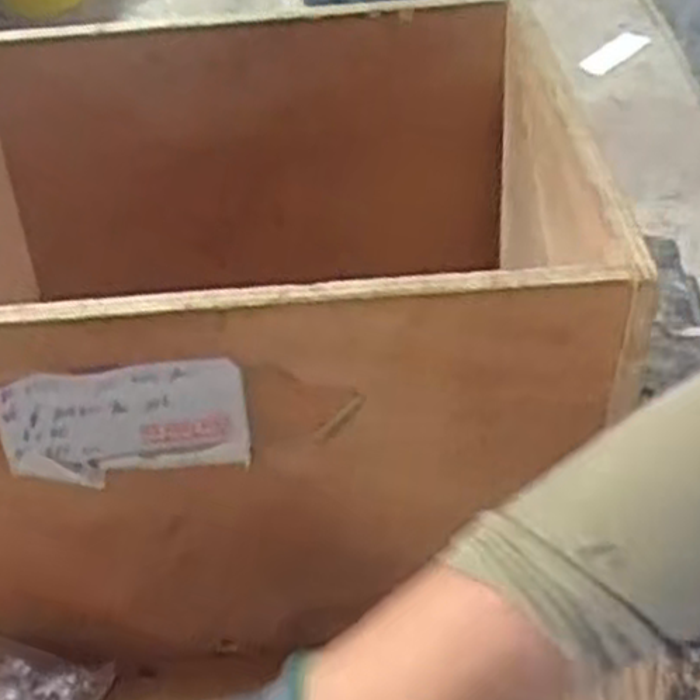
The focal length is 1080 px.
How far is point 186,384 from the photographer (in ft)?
1.452

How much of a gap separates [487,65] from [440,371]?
0.274 m

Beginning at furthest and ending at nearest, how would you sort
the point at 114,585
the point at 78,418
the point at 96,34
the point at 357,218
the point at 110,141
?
the point at 357,218
the point at 110,141
the point at 96,34
the point at 114,585
the point at 78,418

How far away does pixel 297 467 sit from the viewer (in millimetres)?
483

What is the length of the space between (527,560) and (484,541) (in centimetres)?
2.4

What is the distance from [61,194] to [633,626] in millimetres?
460

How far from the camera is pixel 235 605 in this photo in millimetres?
554

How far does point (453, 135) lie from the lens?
2.295 feet

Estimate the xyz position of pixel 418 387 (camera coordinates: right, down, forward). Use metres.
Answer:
(0.028, 0.015, 0.457)

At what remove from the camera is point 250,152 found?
682 millimetres

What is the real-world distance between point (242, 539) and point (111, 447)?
90 mm

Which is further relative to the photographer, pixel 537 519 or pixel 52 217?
pixel 52 217

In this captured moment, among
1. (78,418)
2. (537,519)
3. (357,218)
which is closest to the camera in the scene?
(537,519)

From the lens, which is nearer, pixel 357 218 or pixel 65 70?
pixel 65 70

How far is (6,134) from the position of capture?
65.3 centimetres

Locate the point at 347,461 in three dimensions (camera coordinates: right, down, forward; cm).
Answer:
(-0.2, 4.9, 48.3)

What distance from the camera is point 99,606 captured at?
1.796 ft

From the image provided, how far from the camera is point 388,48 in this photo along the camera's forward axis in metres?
0.628

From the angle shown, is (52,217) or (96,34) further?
(52,217)

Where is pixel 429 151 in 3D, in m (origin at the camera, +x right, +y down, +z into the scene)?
(0.051, -0.129, 0.704)

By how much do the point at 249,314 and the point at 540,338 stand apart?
116mm

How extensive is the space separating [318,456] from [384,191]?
292 millimetres

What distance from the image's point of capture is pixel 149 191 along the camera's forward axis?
698 mm
